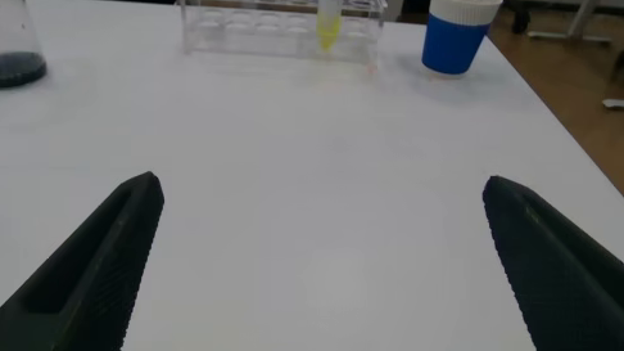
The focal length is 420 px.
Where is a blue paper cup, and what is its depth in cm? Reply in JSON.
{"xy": [465, 4], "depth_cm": 44.0}
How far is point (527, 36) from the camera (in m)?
2.67
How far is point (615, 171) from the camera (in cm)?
165.4
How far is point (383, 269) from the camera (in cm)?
28.5
